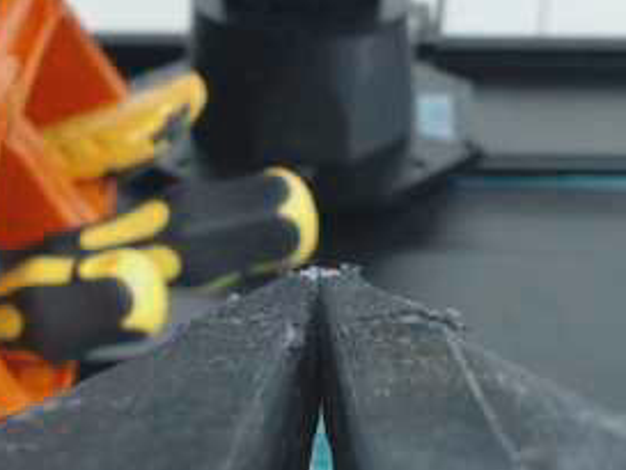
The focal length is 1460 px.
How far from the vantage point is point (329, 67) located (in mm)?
729

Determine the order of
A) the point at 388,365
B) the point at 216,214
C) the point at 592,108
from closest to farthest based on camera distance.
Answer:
the point at 388,365 < the point at 216,214 < the point at 592,108

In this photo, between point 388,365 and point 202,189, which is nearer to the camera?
point 388,365

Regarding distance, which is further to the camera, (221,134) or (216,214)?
(221,134)

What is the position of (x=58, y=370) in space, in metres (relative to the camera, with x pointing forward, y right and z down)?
(0.395, -0.069, 0.036)

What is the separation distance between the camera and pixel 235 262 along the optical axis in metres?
0.396

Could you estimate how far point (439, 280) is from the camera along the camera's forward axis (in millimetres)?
698

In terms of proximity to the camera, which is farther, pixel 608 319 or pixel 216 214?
pixel 608 319

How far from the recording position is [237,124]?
2.462ft

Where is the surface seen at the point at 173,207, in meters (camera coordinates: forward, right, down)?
(0.397, -0.038, -0.007)

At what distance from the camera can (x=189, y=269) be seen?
1.294 ft

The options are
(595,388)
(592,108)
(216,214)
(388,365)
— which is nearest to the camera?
(388,365)

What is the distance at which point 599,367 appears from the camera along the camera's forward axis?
2.104 feet

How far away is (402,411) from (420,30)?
84.9cm

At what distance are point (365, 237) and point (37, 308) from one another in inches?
14.64

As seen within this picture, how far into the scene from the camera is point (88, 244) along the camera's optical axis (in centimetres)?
39.5

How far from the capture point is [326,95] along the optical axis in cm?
73.6

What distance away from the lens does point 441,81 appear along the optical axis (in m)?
0.848

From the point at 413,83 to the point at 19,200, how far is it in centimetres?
39.3

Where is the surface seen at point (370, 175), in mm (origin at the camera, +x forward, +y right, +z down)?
(750, 29, -31)

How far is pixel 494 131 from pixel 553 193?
7.8cm

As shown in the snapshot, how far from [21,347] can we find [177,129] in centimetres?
12.6

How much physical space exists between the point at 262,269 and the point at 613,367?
0.285 metres
